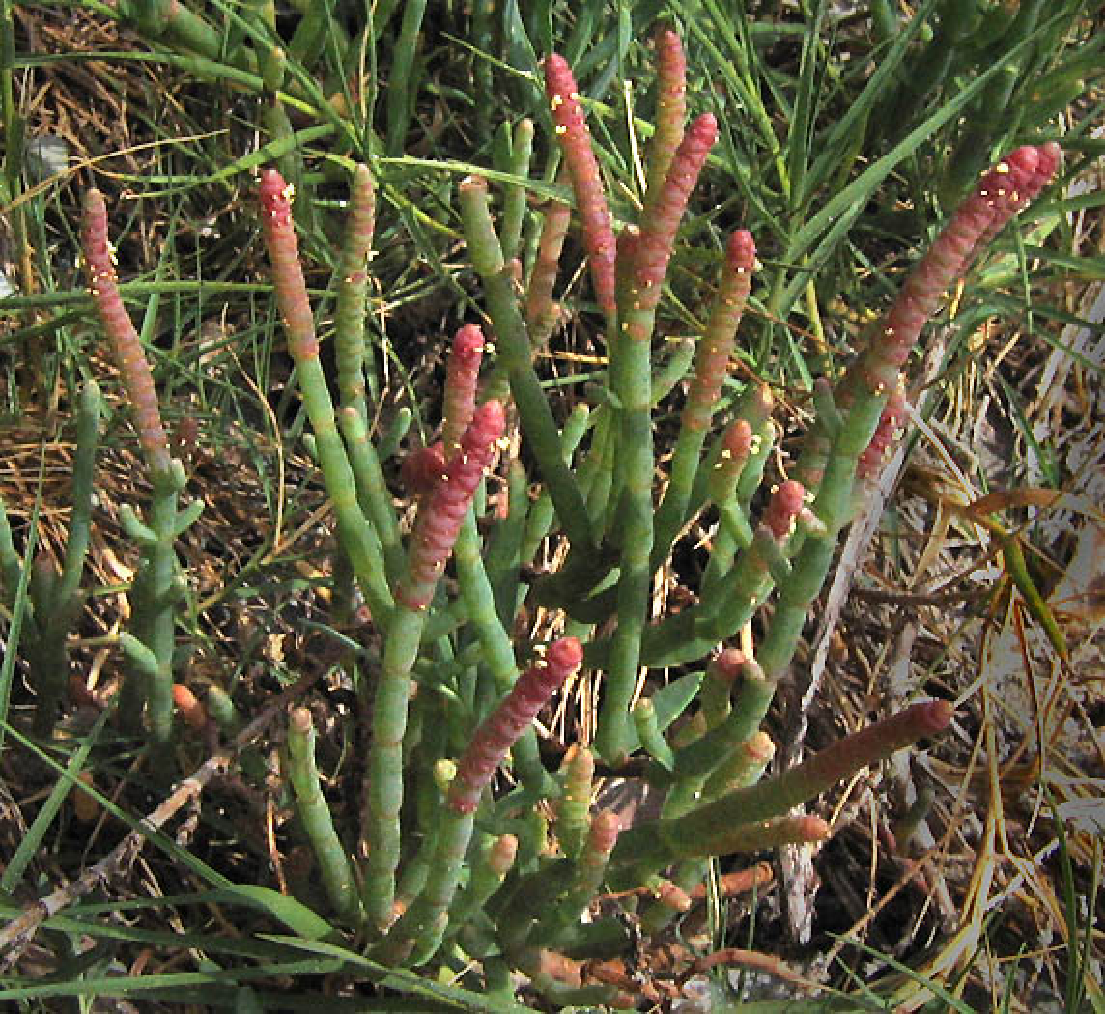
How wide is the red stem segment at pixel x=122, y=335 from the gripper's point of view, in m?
My estimate is 0.004 m.
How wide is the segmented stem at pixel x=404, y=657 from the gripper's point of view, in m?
My estimate is 0.004 m.
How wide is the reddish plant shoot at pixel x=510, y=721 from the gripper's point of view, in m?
My estimate is 0.004 m.
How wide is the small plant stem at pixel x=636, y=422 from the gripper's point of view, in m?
My estimate is 0.004 m.
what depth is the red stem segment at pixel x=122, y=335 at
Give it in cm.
31.5 cm or so.
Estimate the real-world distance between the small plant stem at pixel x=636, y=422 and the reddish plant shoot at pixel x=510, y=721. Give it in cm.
approx 5.7 cm
